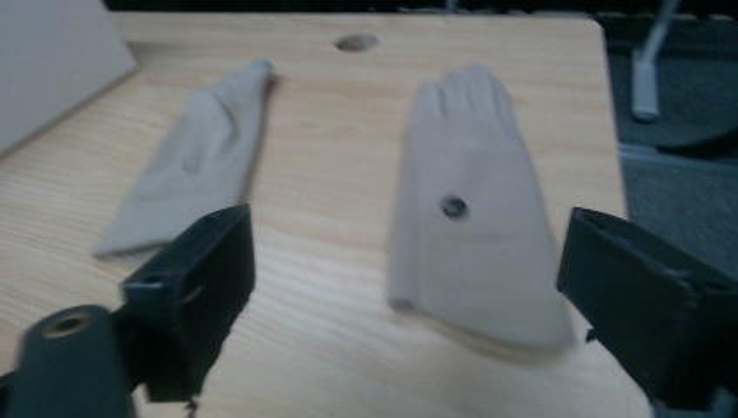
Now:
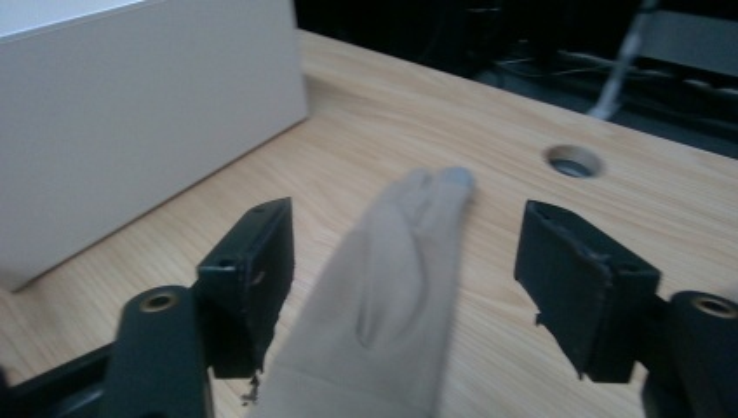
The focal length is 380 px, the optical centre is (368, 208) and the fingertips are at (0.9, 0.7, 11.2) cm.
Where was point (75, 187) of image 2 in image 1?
out of view
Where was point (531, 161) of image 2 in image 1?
[324, 50]
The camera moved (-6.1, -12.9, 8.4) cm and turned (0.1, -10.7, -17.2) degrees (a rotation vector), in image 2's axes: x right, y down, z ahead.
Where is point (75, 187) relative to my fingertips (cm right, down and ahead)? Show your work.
Same point in image 1: out of view, so can't triangulate
Depth by eye ≈ 25.4 cm
Right of the camera ≈ -19.8 cm
Down from the camera ≈ -1.4 cm
From the fingertips = (right, down, depth) − fingertips = (-19.8, -1.4, 25.4) − (0.9, 0.7, 11.2) = (-20.7, -2.1, 14.2) cm
Is that point where the fingertips would close? no
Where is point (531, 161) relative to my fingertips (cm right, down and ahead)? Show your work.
Same point in image 1: (324, 50)
Lens distortion: small
Without the rotation = (324, 50) rotated by (-0.1, 10.7, 17.2) degrees = (443, 54)
Disparity in y = 54 − 161 = -107 px
Pixels from centre = 54 − 208 = -154 px
Depth = (focal length × move down − pixels from centre × move ahead) ÷ disparity = (380 × (-12.9) − (-154) × 8.4) ÷ (-107) = (-4902 − (-1293.6)) ÷ (-107) = -3608.4 ÷ (-107) = 33.7 cm
Right of the camera = (x − centre x) × depth ÷ focal length = (531 − 368) × 33.7 ÷ 380 = 14.5 cm
Down from the camera = (y − centre y) × depth ÷ focal length = (161 − 208) × 33.7 ÷ 380 = -4.2 cm
From the fingertips = (right, down, depth) − fingertips = (14.5, -4.2, 33.7) − (0.9, 0.7, 11.2) = (13.6, -4.9, 22.5) cm
Is that point where the fingertips would close? no
